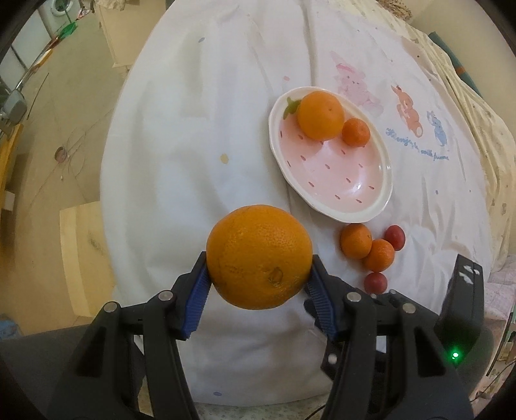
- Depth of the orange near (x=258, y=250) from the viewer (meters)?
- Somewhere near 0.09 m.
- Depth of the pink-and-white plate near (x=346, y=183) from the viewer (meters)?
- Somewhere near 0.25 m.
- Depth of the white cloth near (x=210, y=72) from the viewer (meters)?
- Somewhere near 0.18 m.
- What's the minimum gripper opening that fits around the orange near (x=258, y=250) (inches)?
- The orange near (x=258, y=250): about 2 in.
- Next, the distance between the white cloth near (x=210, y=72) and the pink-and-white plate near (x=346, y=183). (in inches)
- Close to 9 in.
